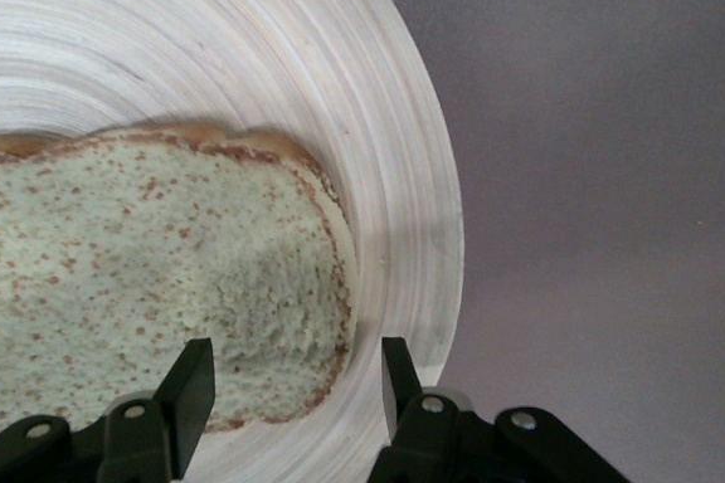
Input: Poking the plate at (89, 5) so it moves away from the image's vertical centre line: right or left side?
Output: right
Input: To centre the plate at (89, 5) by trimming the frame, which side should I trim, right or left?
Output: right
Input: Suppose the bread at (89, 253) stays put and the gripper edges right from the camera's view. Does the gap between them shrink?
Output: no
